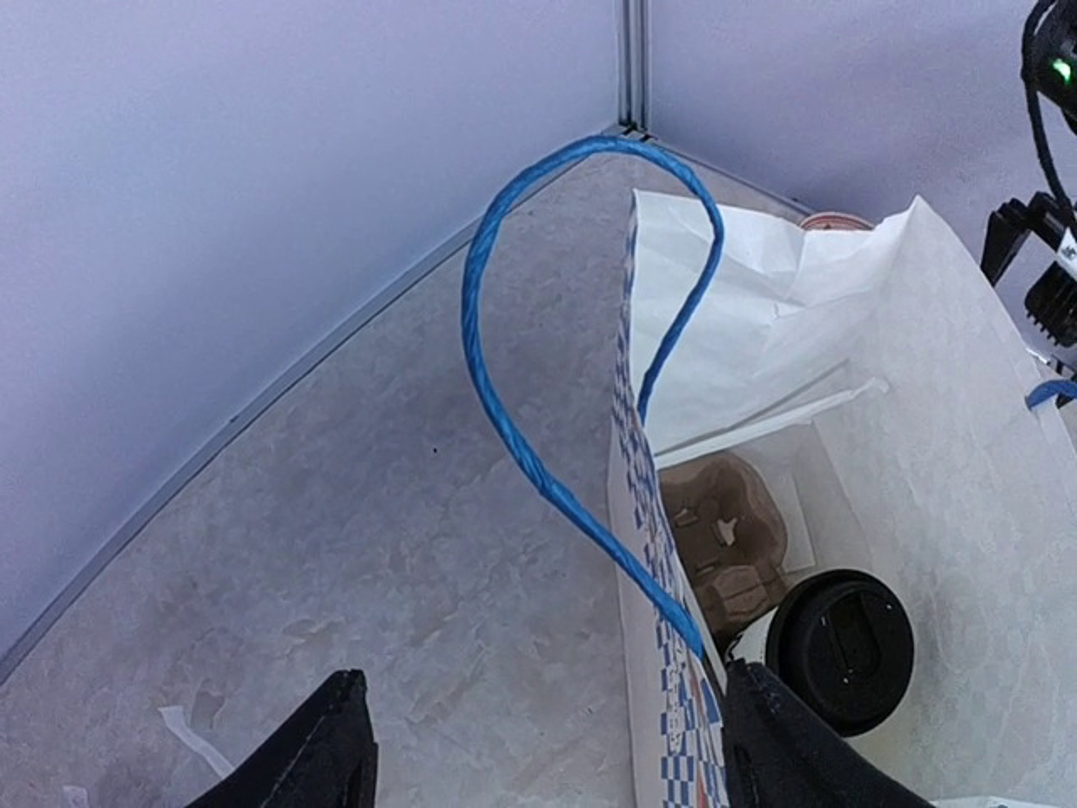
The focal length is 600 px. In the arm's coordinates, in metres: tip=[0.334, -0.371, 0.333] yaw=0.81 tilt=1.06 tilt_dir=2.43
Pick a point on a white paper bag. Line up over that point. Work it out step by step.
White paper bag: pixel (921, 472)
Where the gripper would land: (590, 748)
Gap right in the picture: about 0.185 m
Gap up in the picture: about 0.109 m
Picture right, in the arm's axes = (cos(yaw), sin(yaw)) = (cos(0.81), sin(0.81)) = (0.689, 0.724)
Picture up, in the arm's axes = (-sin(yaw), cos(yaw)) = (-0.724, 0.689)
Move = gap right * picture right + gap up * picture up = 0.185 * (0.689, 0.724) + 0.109 * (-0.724, 0.689) = (0.049, 0.209) m
Goal = tip + move = (0.334, -0.371) + (0.049, 0.209) = (0.383, -0.162) m
Length of the move = sqrt(0.049^2 + 0.209^2) = 0.215 m
Lined up to begin with (within 0.02 m)? 0.215 >= 0.02, so no
